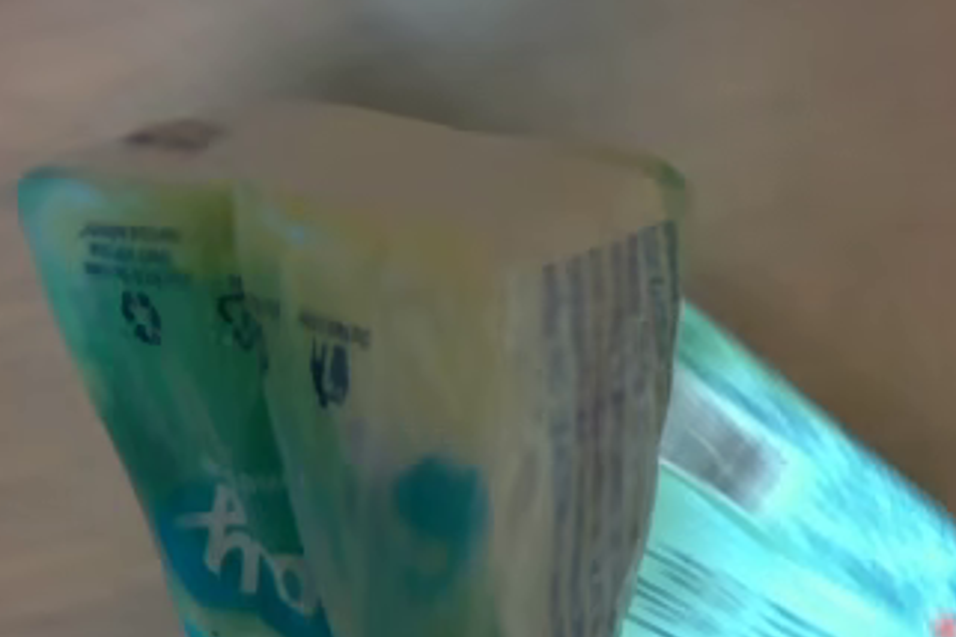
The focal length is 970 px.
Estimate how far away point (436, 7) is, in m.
0.167
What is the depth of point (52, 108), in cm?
16.6
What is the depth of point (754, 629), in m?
0.187
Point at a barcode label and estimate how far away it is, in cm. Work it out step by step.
Location: (716, 445)
Opposite edges: (696, 477), (737, 411)
Size in the image = √((737 - 696)² + (477 - 411)²) = 78 px
True size ≈ 1.4 cm
Distance from the camera = focal length × true size / size in the image = 970 × 1.4 / 78 = 17.4 cm
